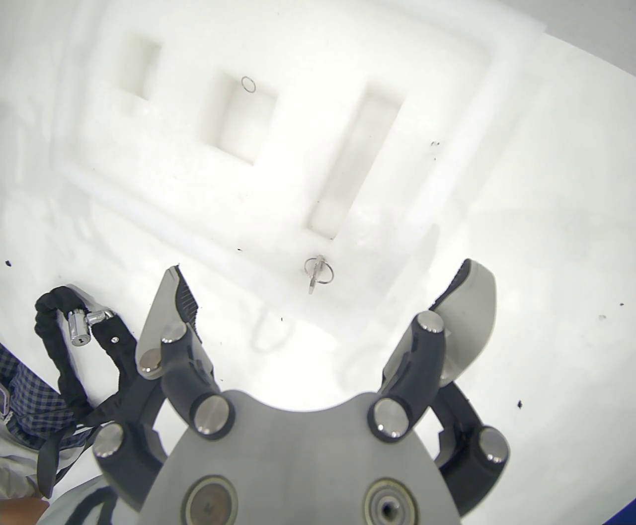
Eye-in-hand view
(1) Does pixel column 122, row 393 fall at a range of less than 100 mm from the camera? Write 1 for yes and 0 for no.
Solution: 0
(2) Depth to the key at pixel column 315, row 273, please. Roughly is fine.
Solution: Maybe 167 mm.
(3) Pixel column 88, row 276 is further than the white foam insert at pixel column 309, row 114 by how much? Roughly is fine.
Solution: Looks like 123 mm.
